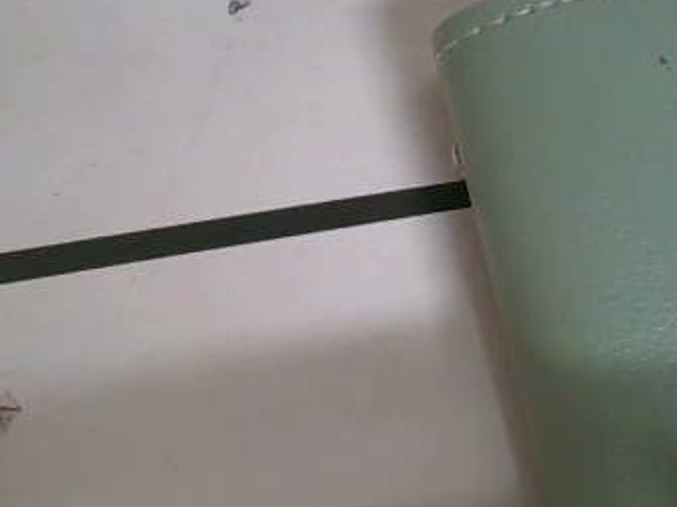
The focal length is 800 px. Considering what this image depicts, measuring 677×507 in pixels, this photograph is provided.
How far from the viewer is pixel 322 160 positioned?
111 mm

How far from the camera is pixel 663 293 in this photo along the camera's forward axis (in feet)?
0.305

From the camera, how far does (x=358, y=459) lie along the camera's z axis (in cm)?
10.2

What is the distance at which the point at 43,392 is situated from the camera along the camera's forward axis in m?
0.099

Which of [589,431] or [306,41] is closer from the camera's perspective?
[589,431]

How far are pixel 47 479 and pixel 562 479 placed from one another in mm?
63

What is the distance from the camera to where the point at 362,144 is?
4.42 inches

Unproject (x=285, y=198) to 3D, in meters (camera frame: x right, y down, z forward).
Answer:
(-0.007, -0.007, 0.109)

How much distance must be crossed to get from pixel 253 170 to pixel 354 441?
0.038 m

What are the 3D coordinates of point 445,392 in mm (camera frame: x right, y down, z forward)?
(14, 19, 106)

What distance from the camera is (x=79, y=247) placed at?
104 mm

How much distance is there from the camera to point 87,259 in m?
0.104

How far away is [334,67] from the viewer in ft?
0.375

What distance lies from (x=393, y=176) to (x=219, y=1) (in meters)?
0.034

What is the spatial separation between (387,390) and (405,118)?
0.038 metres

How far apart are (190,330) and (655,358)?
0.188 feet

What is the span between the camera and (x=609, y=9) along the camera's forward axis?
99 mm

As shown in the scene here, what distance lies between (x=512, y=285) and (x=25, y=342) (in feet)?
0.199

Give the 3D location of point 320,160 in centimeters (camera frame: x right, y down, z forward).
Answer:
(-0.2, -1.2, 11.1)

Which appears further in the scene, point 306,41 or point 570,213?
point 306,41
